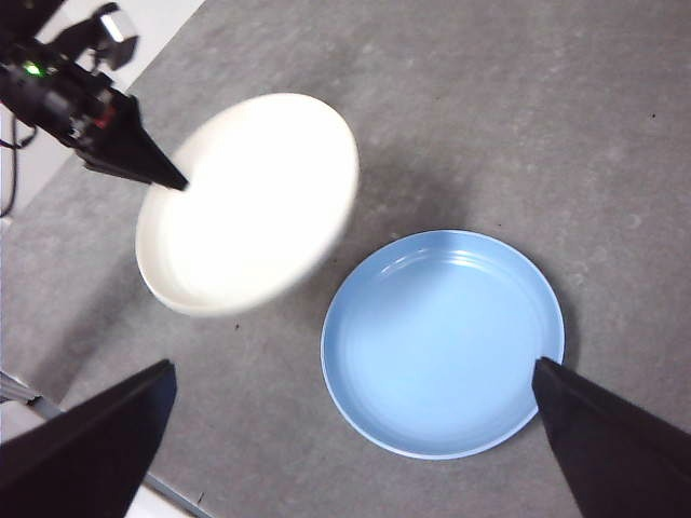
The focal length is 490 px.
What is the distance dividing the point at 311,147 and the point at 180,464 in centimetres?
30.5

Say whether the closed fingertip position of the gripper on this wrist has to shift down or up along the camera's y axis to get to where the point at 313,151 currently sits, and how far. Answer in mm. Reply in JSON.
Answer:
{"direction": "up", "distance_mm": 114}

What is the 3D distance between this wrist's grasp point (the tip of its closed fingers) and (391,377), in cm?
29.6

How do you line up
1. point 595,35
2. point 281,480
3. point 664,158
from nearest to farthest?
point 281,480
point 664,158
point 595,35

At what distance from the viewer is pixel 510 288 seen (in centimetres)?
41.4

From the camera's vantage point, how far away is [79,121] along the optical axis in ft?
1.157

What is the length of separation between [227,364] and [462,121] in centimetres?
36.4

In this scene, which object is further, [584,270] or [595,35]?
[595,35]

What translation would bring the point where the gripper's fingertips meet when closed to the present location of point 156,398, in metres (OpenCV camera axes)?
(-0.046, 0.003, -0.011)

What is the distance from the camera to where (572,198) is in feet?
1.483

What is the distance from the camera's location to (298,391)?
1.441ft

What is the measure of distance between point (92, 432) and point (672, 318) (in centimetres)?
40.3

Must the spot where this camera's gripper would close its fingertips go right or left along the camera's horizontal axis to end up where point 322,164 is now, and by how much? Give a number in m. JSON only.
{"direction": "left", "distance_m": 0.026}

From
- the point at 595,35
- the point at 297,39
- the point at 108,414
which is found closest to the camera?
the point at 108,414

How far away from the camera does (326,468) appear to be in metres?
0.396

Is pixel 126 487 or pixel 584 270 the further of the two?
pixel 584 270

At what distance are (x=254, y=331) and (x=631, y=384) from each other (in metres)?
0.330

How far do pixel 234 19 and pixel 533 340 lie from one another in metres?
0.747

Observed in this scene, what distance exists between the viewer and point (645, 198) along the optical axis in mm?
428

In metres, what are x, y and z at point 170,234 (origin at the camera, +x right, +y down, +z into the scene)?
(-0.156, -0.019, 0.414)

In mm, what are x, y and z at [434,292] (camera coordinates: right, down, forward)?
(72, 32, 437)

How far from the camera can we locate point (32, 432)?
0.283ft

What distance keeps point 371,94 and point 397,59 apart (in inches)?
2.56

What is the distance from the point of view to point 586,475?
0.099m

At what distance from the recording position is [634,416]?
3.55 inches

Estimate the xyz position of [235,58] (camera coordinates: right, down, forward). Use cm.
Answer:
(-18.8, -31.7, 77.8)
